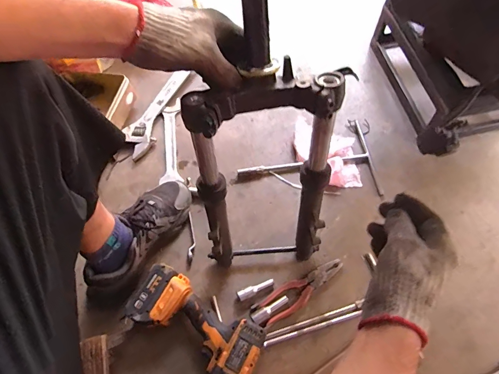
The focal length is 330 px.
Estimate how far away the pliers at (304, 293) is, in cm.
63.8
